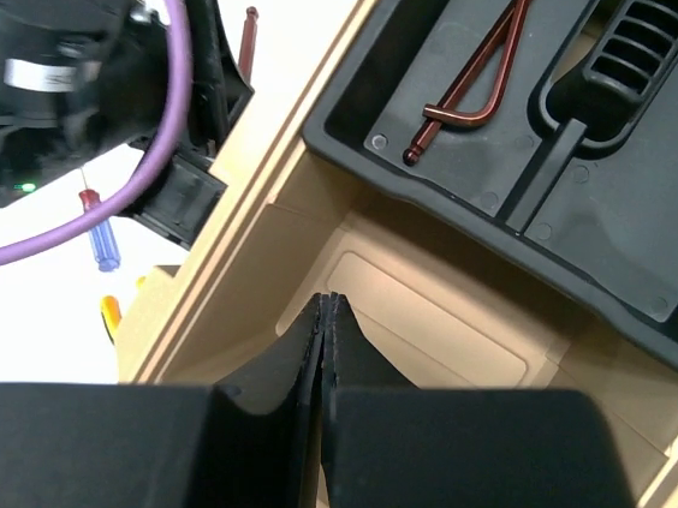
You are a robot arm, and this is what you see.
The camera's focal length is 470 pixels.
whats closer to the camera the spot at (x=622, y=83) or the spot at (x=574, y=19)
The spot at (x=622, y=83)
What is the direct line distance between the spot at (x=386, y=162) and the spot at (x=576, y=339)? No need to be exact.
202 mm
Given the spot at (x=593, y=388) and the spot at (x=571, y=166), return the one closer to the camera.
The spot at (x=571, y=166)
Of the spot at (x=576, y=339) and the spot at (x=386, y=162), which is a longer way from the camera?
The spot at (x=576, y=339)
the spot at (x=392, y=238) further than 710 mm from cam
No
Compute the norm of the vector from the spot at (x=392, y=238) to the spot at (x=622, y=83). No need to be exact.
206 mm
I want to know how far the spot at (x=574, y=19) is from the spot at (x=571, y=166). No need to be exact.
72 mm
